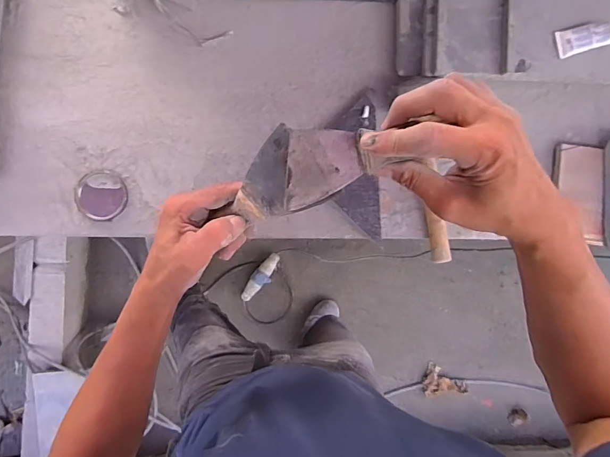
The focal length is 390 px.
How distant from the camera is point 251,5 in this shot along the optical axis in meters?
0.728

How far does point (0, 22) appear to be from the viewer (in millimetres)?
625

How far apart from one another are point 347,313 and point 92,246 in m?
0.990

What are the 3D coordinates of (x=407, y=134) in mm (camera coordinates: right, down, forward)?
(70, -66, 278)

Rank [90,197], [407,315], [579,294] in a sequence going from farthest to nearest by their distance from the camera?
[407,315], [90,197], [579,294]

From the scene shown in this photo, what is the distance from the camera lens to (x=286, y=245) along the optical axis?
1511 mm

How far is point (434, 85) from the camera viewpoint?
11.26 inches

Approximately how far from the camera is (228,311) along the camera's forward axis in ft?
4.757

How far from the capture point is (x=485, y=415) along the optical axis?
1644 millimetres

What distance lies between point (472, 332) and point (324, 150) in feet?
4.884

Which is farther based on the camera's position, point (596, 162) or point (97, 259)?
point (97, 259)

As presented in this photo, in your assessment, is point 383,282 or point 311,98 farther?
point 383,282

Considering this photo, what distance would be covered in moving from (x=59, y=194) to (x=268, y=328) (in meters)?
0.971

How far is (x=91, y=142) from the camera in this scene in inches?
26.75

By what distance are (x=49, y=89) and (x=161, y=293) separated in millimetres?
551

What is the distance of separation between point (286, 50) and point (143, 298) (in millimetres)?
572

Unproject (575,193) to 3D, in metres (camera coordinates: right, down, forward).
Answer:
(0.517, -0.068, 0.793)

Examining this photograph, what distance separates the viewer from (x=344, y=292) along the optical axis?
1507 millimetres

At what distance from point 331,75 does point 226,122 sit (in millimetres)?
222

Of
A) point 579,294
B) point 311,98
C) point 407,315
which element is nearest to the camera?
point 579,294

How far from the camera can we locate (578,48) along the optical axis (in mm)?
709

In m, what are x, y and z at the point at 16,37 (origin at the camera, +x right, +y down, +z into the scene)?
(-0.519, -0.343, 0.661)

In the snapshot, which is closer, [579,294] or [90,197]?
[579,294]
